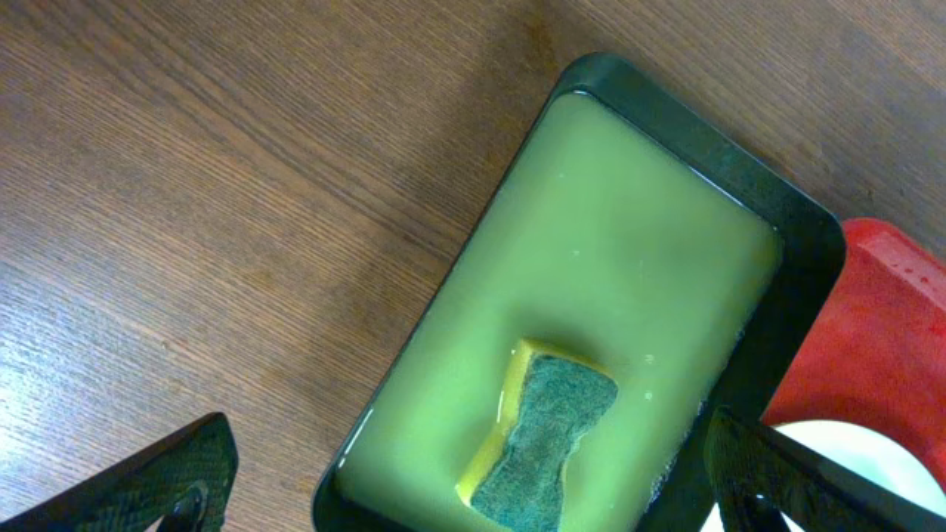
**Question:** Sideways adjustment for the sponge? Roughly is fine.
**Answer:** 44 mm right

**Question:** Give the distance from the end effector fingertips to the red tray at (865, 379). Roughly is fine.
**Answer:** 341 mm

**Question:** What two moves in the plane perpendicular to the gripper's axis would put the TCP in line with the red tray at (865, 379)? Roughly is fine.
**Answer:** 258 mm right; 132 mm down

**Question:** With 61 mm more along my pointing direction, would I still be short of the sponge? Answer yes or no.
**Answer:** yes

